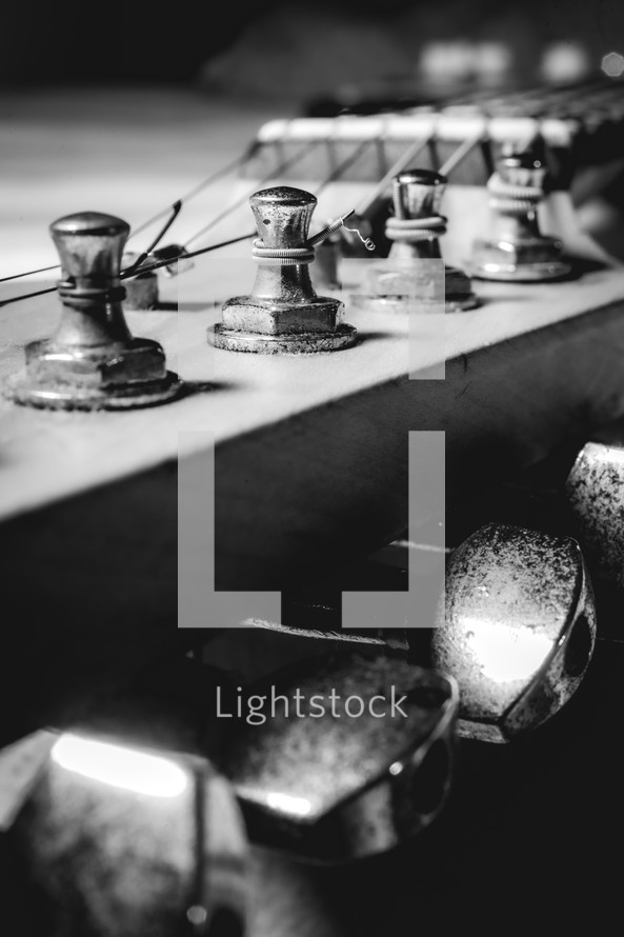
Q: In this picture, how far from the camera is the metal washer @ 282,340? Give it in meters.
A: 0.149
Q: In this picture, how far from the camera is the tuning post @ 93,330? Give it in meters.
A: 0.131
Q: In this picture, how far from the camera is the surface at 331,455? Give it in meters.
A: 0.136
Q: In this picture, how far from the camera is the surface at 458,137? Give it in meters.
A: 0.221
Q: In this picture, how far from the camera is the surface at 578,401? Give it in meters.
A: 0.181
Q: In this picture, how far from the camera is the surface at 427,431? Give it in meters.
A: 0.150
